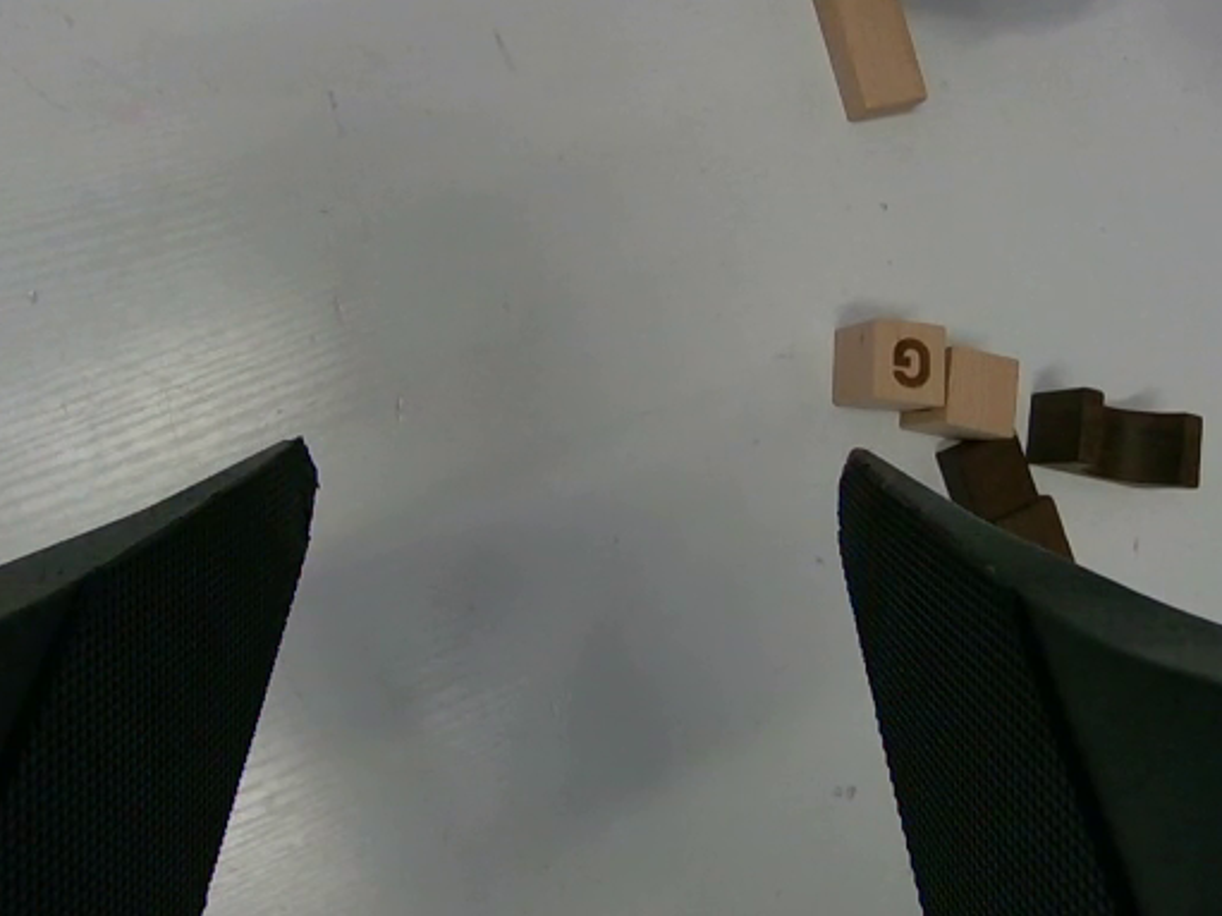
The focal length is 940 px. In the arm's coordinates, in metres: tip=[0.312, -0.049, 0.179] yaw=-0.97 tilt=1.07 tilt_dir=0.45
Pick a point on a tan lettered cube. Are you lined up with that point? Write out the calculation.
Tan lettered cube: at (888, 359)
Going straight down, the gripper lands at: (454, 486)
Offset right in the picture ≈ 0.148 m
Offset up in the picture ≈ 0.046 m
Picture right, in the arm's axes = (cos(yaw), sin(yaw)) = (cos(-0.97), sin(-0.97)) = (0.565, -0.825)
Picture up, in the arm's axes = (-sin(yaw), cos(yaw)) = (0.825, 0.565)
Move = offset right × picture right + offset up × picture up = 0.148 × (0.565, -0.825) + 0.046 × (0.825, 0.565) = (0.122, -0.096) m
Goal = tip + move = (0.312, -0.049) + (0.122, -0.096) = (0.434, -0.145) m
Distance to move = √(0.122² + (-0.096)²) = 0.155 m
Lined up (within 0.02 m)? 0.155 ≥ 0.02, so no
